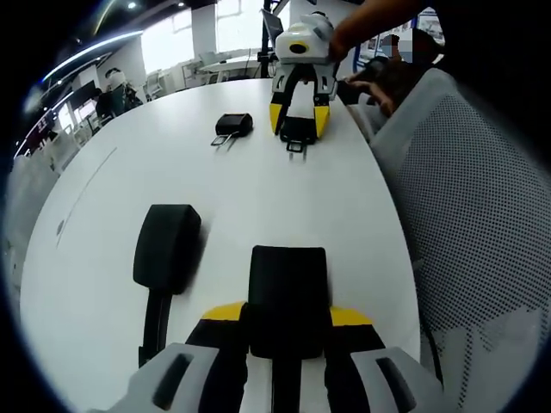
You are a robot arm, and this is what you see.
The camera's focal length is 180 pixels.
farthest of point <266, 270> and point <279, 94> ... Point <279, 94>.
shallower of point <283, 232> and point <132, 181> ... Point <283, 232>.
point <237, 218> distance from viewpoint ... 16.7 centimetres.
